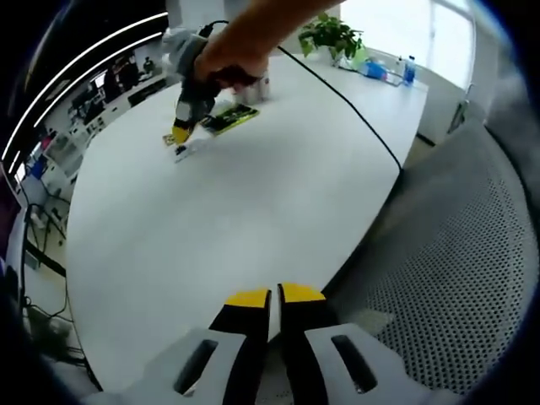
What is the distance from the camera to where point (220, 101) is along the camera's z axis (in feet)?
1.372

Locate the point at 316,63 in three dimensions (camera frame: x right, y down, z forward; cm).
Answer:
(25.1, -80.3, 78.2)

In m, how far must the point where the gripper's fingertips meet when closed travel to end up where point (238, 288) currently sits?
0.050

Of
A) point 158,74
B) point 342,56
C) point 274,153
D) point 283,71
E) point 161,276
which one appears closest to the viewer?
point 161,276

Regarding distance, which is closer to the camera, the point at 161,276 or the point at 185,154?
the point at 161,276

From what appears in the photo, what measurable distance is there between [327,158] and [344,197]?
0.073 meters

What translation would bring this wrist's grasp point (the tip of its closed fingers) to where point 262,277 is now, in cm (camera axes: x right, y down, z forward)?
(-0.7, 1.9, 3.3)

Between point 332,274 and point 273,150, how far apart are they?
7.66 inches

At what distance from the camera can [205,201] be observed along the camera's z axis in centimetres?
21.6

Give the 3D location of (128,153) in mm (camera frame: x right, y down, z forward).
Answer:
(-359, -121, 325)

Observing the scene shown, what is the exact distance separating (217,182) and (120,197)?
203 mm

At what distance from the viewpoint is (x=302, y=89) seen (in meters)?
0.454

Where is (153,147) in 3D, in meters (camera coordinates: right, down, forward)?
(-0.267, -0.124, 0.319)

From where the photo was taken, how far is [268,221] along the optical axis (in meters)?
0.194

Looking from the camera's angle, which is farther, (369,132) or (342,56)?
(342,56)

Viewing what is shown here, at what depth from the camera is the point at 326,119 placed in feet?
1.066

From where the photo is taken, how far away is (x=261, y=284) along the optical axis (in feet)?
0.504

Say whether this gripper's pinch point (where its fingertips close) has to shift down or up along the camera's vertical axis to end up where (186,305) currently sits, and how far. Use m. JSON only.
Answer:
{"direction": "down", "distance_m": 0.050}

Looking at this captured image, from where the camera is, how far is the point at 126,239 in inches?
7.32

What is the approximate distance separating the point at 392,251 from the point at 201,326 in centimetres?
20.9

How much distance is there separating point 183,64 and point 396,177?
337 millimetres

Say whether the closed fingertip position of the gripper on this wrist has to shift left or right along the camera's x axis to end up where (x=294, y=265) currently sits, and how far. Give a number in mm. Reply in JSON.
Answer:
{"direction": "right", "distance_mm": 23}

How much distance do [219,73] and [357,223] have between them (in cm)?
25.0

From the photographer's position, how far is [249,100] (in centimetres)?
37.4

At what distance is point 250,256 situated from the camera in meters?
0.171

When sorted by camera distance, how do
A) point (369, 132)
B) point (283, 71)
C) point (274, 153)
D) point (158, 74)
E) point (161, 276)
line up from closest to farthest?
point (161, 276), point (274, 153), point (369, 132), point (283, 71), point (158, 74)
